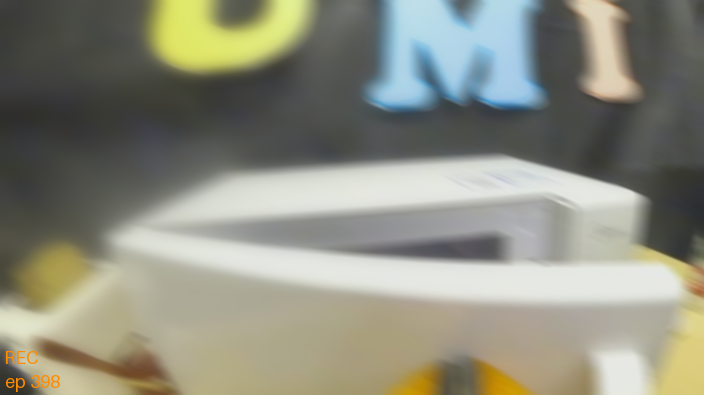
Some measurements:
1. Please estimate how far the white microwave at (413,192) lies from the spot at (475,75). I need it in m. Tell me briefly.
Roughly 0.463 metres.
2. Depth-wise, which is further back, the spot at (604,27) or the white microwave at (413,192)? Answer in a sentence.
It would be the spot at (604,27).
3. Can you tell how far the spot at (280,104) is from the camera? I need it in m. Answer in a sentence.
The depth is 0.603 metres.
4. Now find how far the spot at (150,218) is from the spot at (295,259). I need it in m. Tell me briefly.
Estimated: 0.173 metres.
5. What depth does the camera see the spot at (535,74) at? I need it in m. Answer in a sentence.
Its depth is about 0.656 metres.
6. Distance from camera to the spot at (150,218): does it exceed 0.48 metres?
no
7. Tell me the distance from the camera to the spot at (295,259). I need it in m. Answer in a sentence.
It's roughly 0.170 metres from the lens.
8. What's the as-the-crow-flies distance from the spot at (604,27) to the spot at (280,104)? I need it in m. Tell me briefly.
Around 0.766 metres, point to point.
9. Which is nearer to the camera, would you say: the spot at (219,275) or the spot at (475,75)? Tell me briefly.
the spot at (219,275)
